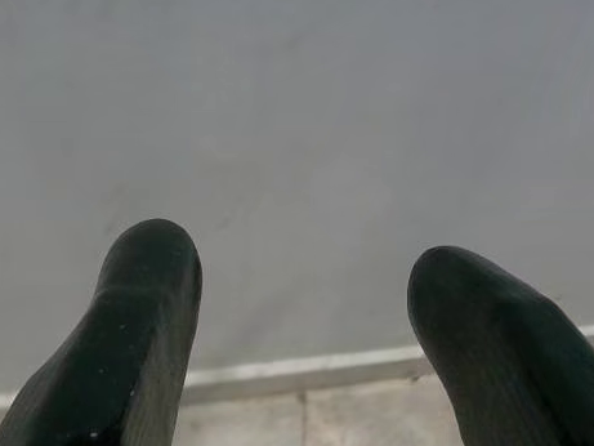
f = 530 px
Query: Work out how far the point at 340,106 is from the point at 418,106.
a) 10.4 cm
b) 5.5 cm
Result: b) 5.5 cm
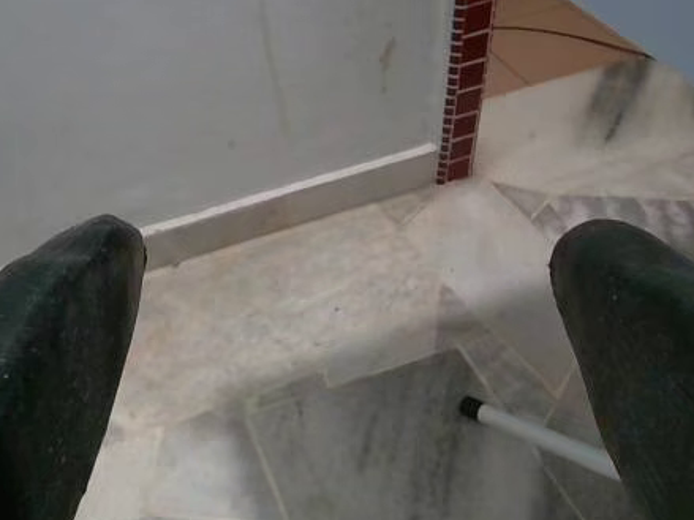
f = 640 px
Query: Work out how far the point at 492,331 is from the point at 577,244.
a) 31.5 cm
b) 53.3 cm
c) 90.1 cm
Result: c) 90.1 cm
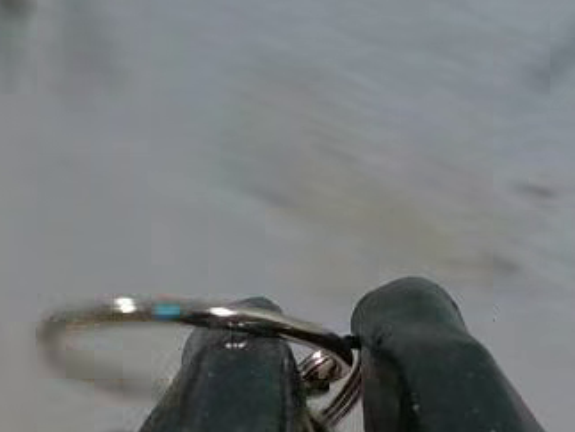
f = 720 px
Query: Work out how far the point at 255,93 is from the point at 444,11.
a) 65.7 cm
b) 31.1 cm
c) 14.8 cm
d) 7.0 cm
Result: d) 7.0 cm
